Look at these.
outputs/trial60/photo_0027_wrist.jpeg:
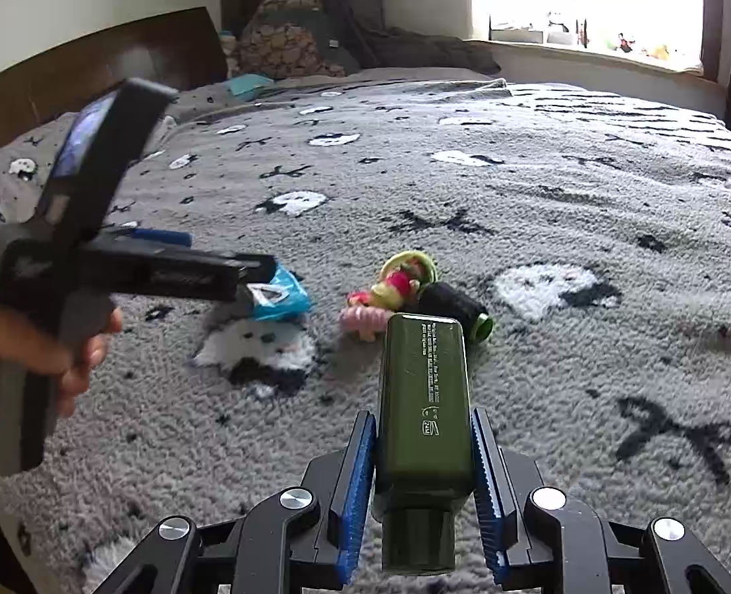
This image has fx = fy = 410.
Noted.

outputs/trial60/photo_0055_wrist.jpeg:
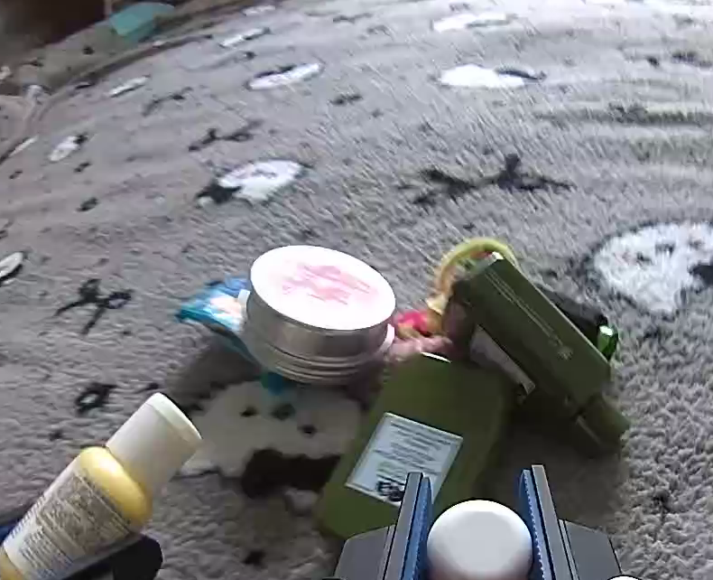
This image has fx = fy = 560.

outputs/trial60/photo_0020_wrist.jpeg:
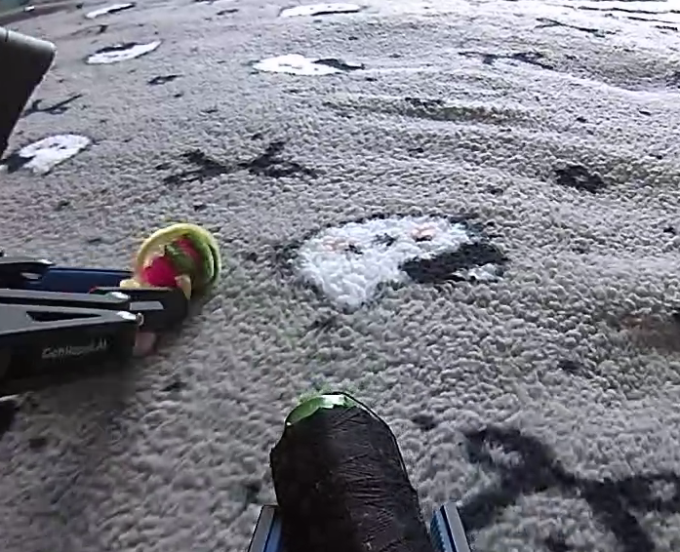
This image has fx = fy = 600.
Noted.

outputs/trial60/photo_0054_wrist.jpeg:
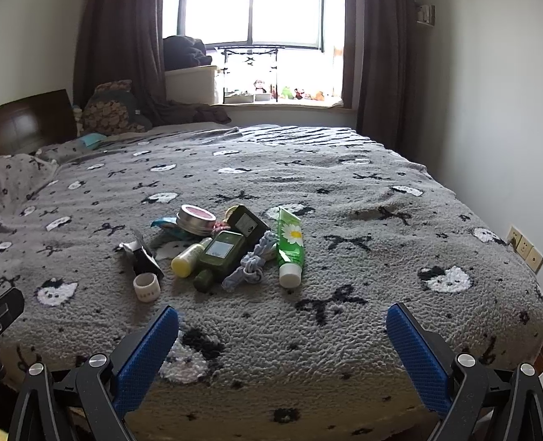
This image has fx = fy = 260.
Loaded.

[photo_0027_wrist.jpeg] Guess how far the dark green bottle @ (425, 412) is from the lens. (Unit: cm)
About 10.2 cm.
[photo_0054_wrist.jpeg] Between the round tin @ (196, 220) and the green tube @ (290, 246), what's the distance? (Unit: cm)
About 15.5 cm.
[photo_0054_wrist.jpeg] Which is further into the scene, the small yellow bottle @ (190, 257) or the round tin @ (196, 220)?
The round tin.
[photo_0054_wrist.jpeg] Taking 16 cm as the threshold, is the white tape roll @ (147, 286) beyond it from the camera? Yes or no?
Yes.
